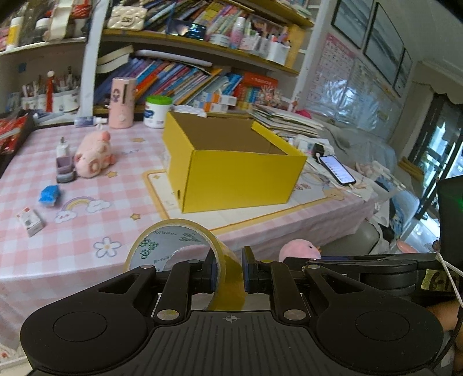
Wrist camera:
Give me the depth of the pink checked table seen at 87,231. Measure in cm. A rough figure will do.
27 cm
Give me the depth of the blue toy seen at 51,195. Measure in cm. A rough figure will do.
27 cm
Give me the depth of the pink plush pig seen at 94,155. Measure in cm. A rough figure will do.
36 cm
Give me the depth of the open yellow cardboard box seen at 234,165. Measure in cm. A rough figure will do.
35 cm
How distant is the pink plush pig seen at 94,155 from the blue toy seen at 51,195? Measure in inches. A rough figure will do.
5 in
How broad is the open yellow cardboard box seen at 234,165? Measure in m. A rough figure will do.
0.28 m
